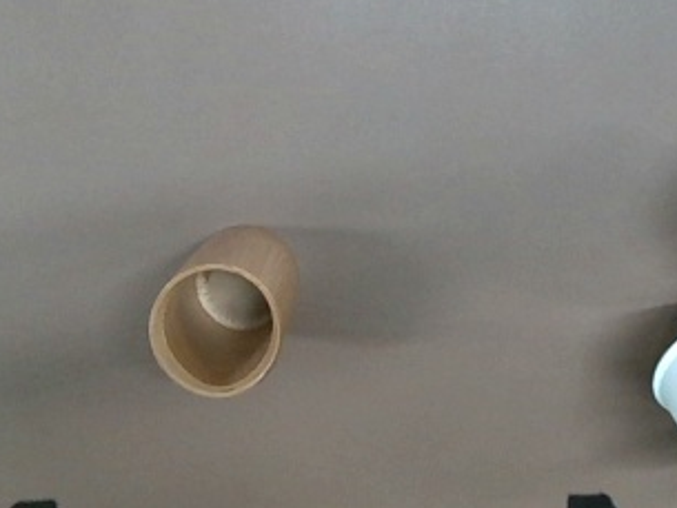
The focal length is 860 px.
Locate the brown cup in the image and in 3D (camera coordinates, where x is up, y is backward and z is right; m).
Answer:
(220, 318), at (-0.045, -0.621, -0.083)

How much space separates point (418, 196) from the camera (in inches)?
24.47

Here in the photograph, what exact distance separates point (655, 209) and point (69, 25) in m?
0.440

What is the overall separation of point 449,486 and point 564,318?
0.525 feet

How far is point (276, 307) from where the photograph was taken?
1.720 feet

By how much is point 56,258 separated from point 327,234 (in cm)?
20.0

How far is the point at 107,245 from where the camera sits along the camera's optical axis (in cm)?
63.8

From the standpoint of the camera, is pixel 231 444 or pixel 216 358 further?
pixel 231 444

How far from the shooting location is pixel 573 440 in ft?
2.174

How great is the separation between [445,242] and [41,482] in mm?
363

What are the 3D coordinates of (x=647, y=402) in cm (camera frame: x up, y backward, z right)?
(-11.3, -65.4, 23.6)

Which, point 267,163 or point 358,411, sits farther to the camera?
point 358,411

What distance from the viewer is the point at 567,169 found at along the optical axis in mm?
613

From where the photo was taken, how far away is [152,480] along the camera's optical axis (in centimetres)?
68.2

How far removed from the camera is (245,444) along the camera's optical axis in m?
0.672

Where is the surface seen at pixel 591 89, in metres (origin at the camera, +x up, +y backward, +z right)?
(0.118, -0.599, 0.181)

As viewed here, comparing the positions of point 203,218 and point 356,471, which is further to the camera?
point 356,471

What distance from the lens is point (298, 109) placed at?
0.610 meters
